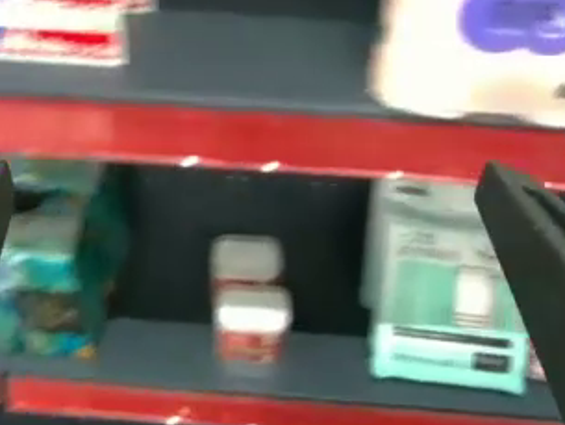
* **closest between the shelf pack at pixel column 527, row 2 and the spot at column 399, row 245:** the shelf pack at pixel column 527, row 2
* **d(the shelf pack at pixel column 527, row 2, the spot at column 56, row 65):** 31.5 cm
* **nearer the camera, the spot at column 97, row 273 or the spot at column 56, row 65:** the spot at column 56, row 65
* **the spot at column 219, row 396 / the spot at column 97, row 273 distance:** 19.4 cm
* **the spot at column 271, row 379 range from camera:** 70.7 cm
